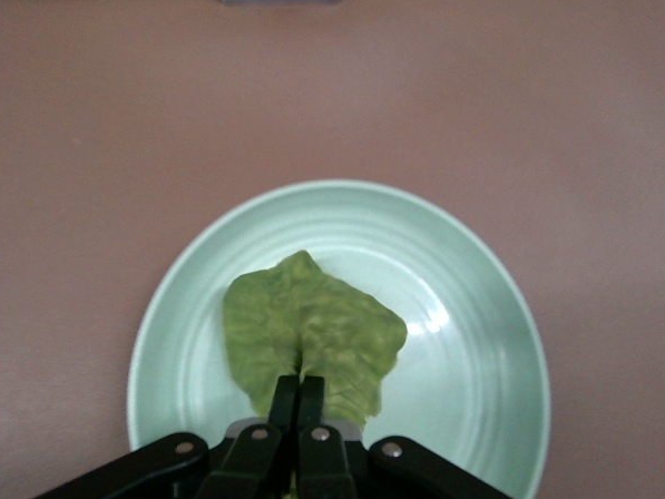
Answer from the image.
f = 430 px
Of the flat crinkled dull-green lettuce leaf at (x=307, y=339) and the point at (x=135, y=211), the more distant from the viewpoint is the point at (x=135, y=211).
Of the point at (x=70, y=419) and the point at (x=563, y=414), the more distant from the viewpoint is the point at (x=563, y=414).
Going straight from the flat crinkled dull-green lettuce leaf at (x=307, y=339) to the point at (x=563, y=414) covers 163 mm.
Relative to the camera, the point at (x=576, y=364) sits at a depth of 252 mm.
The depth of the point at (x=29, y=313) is 204 mm.
